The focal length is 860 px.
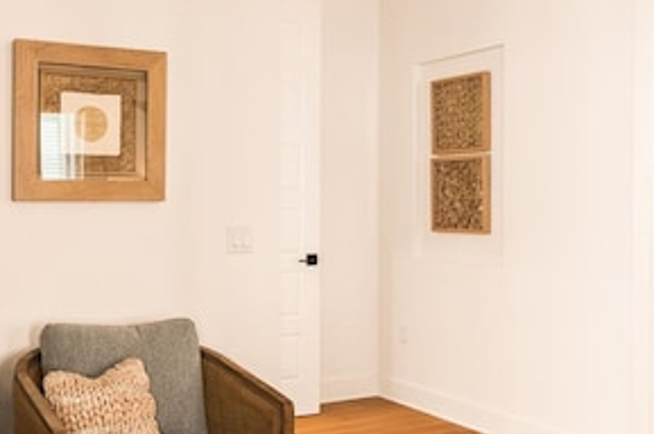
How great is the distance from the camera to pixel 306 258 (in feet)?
17.0

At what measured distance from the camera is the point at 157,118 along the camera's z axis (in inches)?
133

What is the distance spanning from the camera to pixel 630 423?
4043 millimetres

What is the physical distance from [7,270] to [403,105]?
297 cm

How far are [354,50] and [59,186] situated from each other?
2753 mm

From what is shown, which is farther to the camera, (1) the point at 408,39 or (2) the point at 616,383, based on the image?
(1) the point at 408,39

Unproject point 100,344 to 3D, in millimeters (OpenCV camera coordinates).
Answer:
(-794, 448, 2938)

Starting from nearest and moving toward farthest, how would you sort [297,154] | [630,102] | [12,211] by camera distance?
[12,211] < [630,102] < [297,154]

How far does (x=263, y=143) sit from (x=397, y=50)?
6.55 ft

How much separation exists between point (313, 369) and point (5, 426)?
239 cm

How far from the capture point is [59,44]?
3.15m

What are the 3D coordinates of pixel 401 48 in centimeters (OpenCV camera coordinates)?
(45, -104, 538)

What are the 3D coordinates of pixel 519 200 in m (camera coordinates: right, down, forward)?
(0.99, -0.09, 4.65)

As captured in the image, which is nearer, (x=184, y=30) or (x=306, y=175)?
(x=184, y=30)

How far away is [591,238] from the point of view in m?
4.23

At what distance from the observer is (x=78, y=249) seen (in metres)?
3.22

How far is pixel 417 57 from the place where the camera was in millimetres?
5264

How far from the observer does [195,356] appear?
3.07 metres

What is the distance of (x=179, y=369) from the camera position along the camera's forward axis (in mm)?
3016

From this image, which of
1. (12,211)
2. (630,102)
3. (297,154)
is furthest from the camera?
(297,154)

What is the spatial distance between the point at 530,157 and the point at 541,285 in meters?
0.67

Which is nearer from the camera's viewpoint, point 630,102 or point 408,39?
point 630,102

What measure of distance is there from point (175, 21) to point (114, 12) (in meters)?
0.26
